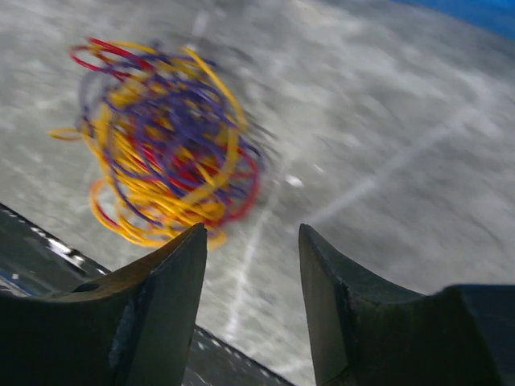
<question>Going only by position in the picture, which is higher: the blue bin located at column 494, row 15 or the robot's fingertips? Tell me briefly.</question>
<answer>In the picture, the blue bin located at column 494, row 15 appears higher than the robot's fingertips.</answer>
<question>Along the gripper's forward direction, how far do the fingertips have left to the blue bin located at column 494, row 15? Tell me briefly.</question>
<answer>Roughly 6.5 cm.</answer>
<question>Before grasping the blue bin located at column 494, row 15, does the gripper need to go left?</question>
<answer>no</answer>
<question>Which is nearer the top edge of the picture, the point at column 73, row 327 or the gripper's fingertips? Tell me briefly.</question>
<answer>The gripper's fingertips are nearer the top of the picture than the point at column 73, row 327.</answer>
